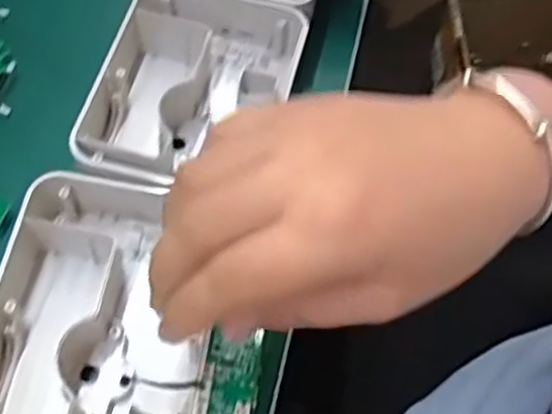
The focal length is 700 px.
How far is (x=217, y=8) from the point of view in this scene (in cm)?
39.5

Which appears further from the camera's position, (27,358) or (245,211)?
(27,358)

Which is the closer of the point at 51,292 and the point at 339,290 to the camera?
the point at 339,290

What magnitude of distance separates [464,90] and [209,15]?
7.05 inches

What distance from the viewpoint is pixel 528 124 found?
0.872 feet

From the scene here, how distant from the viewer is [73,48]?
1.471 ft

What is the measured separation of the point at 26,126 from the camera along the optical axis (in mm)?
386

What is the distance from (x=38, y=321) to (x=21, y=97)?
0.447 feet

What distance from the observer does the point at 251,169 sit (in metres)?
0.245

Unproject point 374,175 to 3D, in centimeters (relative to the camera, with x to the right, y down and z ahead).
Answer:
(3.3, -1.1, 23.8)

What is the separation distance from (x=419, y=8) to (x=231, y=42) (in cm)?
98.0

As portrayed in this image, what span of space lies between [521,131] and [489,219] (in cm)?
3.4

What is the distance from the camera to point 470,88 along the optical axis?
279 millimetres

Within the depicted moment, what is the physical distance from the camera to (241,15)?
396mm

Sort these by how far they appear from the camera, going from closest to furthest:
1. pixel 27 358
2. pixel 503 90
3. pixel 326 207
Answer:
pixel 326 207 → pixel 503 90 → pixel 27 358

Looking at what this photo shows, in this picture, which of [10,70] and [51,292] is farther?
[10,70]

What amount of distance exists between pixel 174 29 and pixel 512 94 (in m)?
0.194

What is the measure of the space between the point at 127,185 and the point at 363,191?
137 mm

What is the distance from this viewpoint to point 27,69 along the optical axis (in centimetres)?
40.8

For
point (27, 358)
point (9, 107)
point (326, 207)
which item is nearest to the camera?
point (326, 207)

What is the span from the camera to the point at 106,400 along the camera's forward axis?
1.048 ft

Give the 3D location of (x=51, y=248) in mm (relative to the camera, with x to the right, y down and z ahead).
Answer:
(-112, 21, 344)

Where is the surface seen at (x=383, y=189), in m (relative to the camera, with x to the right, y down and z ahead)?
(0.036, -0.006, 0.238)
